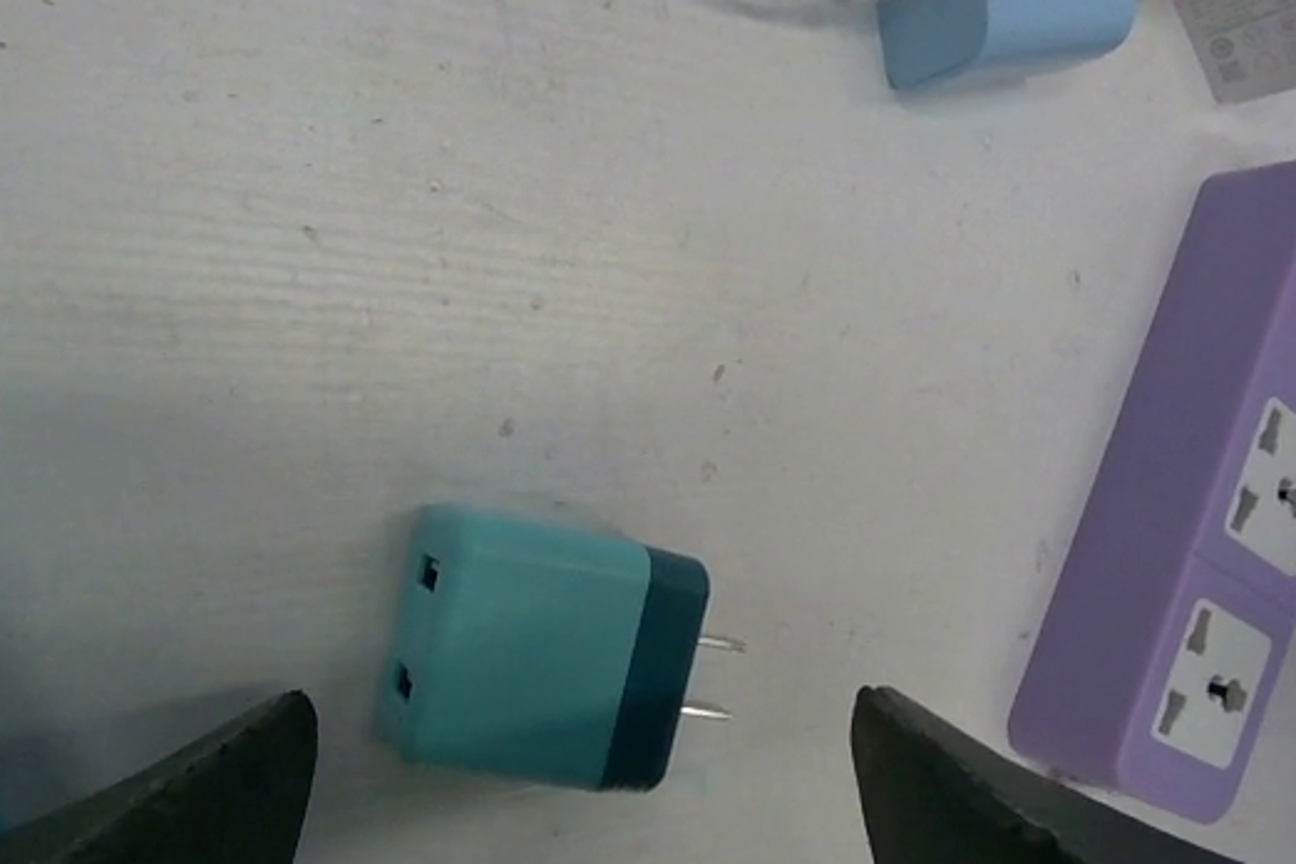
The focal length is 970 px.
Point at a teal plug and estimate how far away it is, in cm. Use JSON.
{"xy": [537, 651], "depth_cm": 14.8}
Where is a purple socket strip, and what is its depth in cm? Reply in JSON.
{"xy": [1232, 492], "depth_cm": 21.6}
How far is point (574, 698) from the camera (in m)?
0.151
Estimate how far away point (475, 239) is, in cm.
16.1
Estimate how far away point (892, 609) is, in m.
0.214
